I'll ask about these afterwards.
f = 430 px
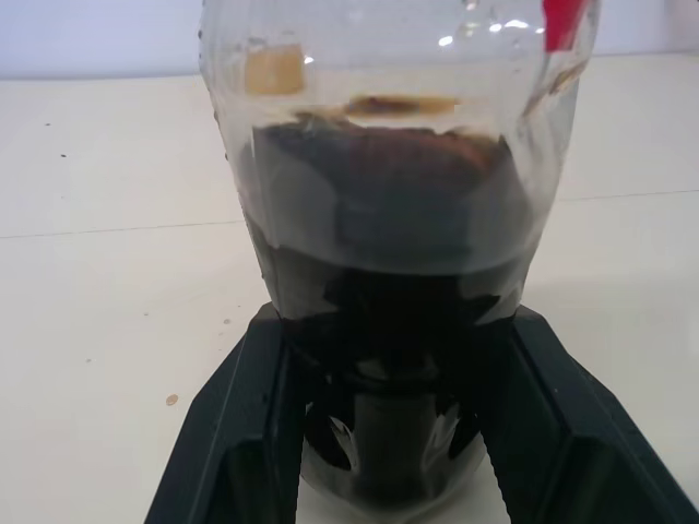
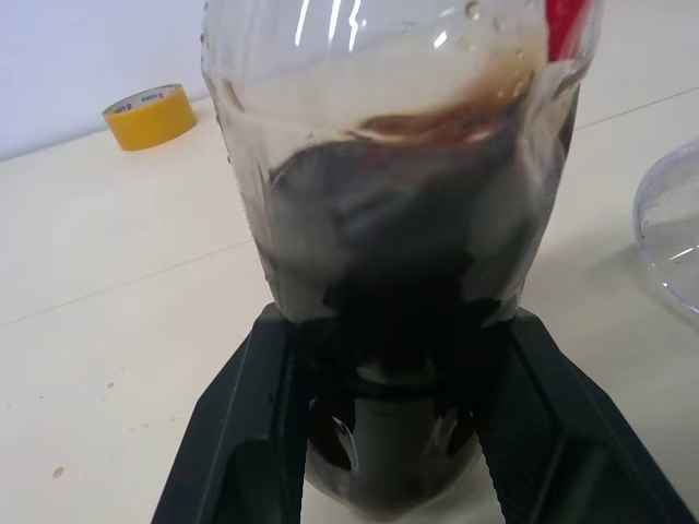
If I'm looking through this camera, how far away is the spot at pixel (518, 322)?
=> The depth is 7.7 cm.
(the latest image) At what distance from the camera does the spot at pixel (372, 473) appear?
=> 8.2 cm from the camera.
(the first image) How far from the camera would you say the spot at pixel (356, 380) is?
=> Estimated at 7.1 cm.
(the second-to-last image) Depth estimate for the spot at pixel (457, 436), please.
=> Approximately 8.4 cm.
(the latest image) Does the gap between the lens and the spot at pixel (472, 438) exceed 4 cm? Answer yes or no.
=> Yes.
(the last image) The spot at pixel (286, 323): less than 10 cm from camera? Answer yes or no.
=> Yes.
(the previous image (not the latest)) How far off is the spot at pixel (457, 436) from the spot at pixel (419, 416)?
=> Close to 1.4 cm.
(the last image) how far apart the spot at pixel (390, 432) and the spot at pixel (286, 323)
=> They're about 2.7 cm apart.
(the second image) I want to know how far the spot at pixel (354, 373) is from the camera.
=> The depth is 7.1 cm.
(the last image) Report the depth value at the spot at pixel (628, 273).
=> Roughly 17.5 cm.
